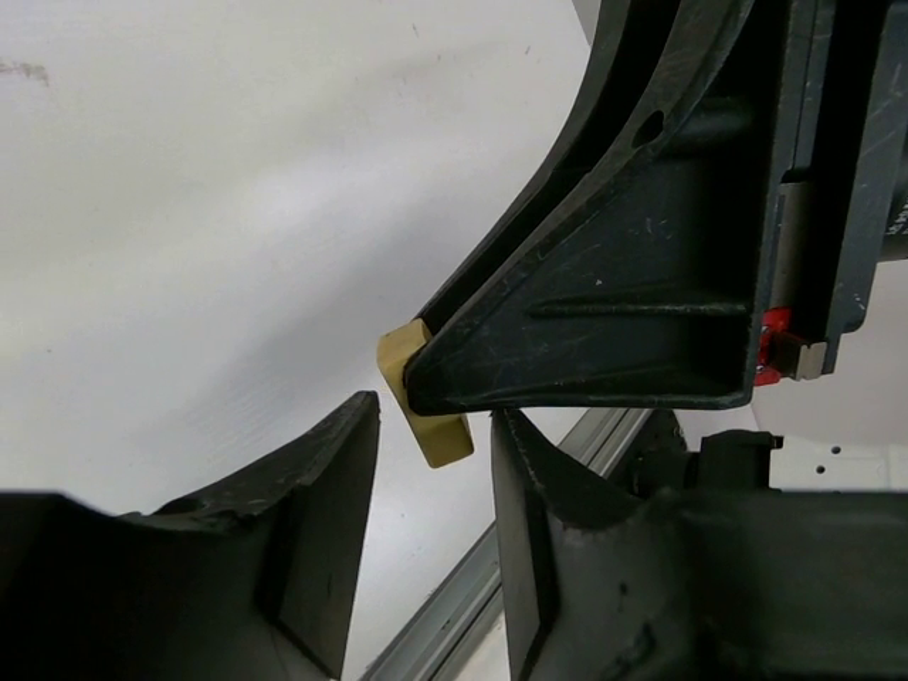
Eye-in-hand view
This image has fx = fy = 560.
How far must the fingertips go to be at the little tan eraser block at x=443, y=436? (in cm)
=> 1.0 cm
